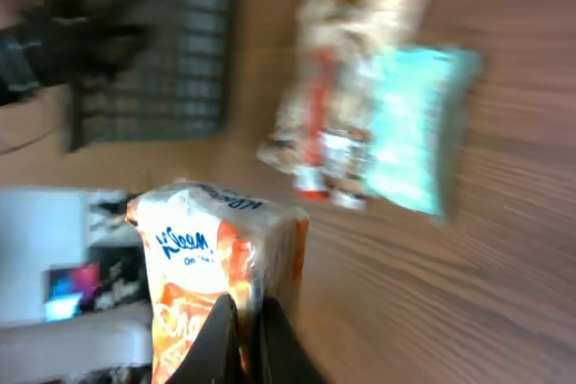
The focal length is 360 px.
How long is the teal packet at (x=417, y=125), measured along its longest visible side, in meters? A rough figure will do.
0.12 m
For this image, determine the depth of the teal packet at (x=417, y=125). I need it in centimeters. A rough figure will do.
26 cm
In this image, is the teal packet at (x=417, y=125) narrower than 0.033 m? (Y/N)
N
